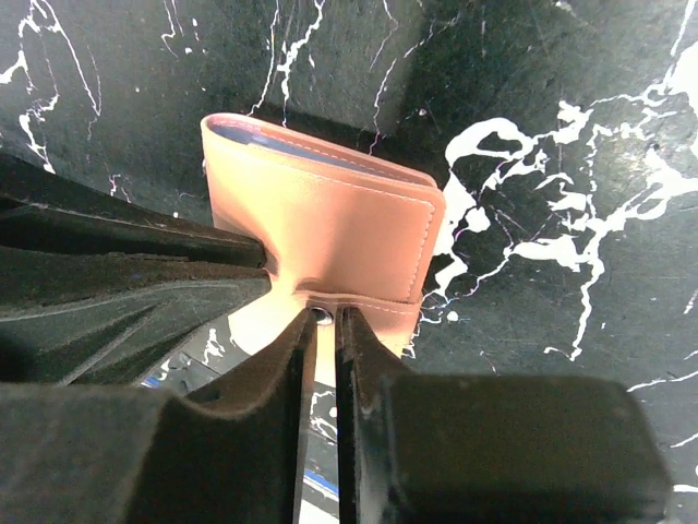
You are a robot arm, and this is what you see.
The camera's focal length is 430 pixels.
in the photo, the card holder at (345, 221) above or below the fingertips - Above.
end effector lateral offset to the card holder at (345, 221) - Right: 0.7 centimetres.
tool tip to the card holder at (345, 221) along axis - 0.9 centimetres.
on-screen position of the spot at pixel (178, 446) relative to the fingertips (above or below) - Below.
